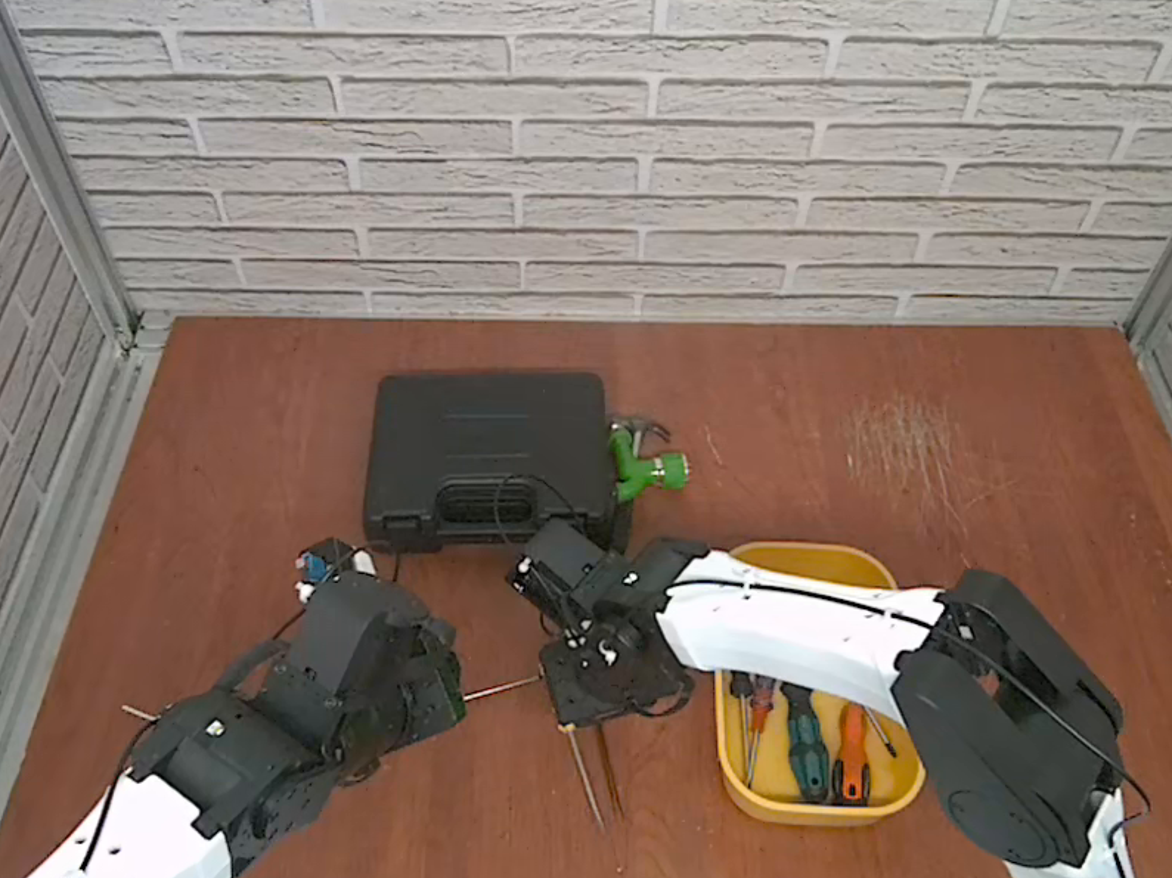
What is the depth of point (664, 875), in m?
0.851
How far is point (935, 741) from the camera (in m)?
0.524
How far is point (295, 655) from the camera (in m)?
0.592
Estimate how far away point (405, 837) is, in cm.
86.2
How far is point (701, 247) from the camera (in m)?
1.193
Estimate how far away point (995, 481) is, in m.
1.095
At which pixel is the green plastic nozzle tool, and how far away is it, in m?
(669, 472), 1.063 m
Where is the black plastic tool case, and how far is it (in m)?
(462, 462), 1.023 m
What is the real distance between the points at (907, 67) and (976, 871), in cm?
72.1
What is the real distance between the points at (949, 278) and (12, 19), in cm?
99.6
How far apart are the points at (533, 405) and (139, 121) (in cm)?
48.1
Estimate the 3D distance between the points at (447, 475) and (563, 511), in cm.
11.8
